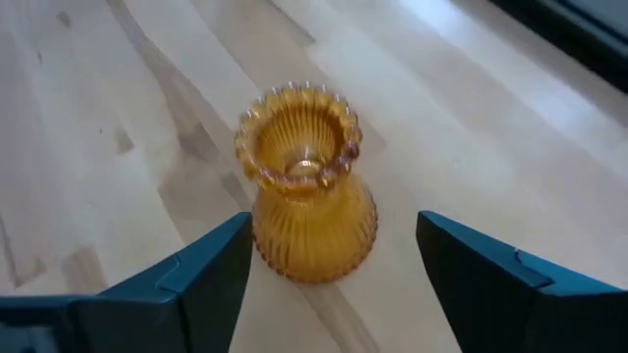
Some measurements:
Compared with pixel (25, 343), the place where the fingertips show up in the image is higher.
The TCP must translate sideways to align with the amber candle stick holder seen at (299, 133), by 14 mm left.
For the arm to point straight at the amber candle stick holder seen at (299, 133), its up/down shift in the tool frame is 30 mm up.
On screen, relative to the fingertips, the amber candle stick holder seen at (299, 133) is higher.
